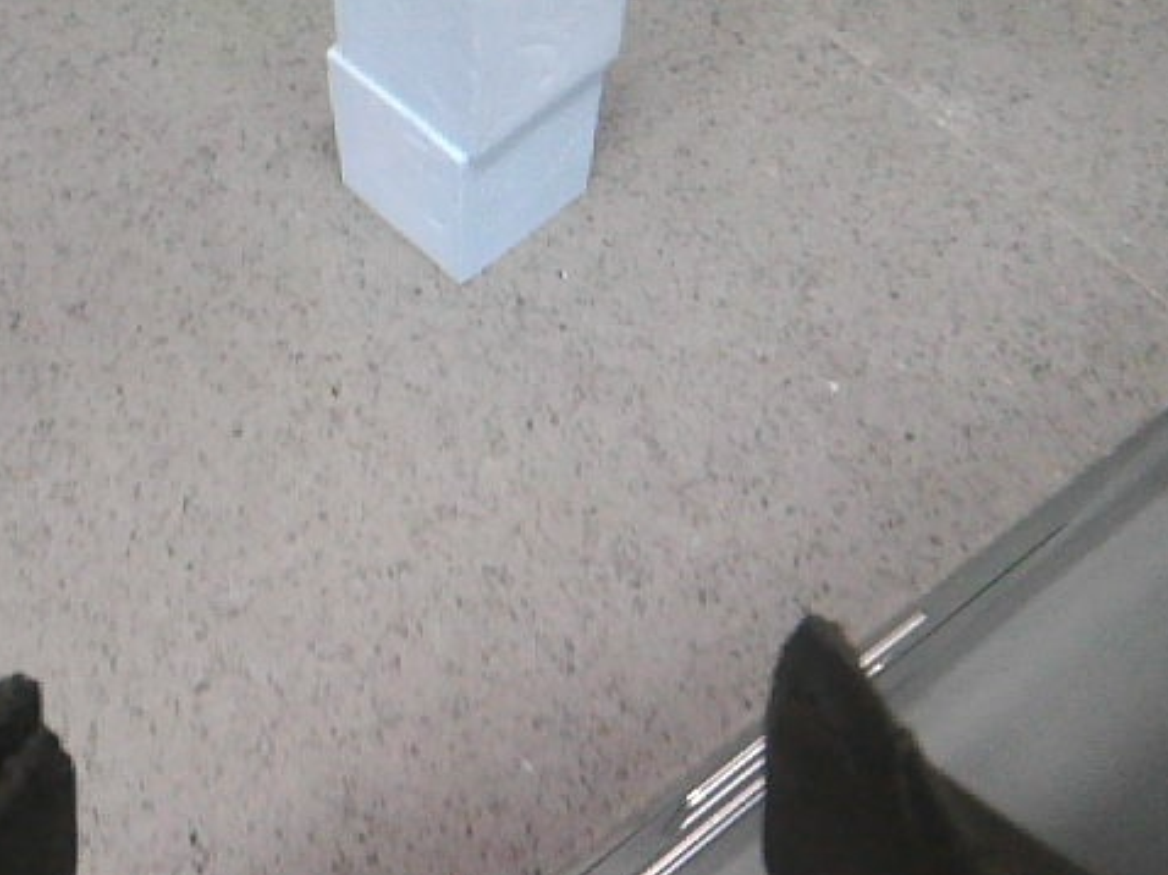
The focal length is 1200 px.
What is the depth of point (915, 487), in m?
0.357
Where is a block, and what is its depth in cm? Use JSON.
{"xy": [467, 206], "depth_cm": 36.0}
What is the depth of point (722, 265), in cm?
39.6
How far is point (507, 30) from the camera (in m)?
0.309
